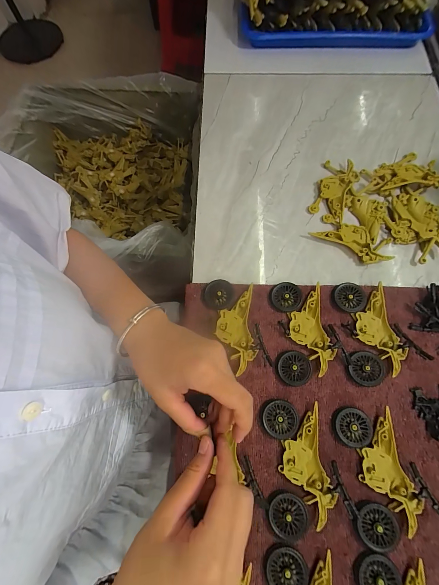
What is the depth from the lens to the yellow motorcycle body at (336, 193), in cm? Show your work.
Opposite edges: (348, 160), (325, 223)
Physical size across the line of sight: about 9.6 cm
Apparent size = sqrt((348 - 325)^2 + (223 - 160)^2) = 67 px
Focal length: about 260 px
Distance = focal length * physical size / apparent size = 260 * 9.6 / 67 = 37.3 cm
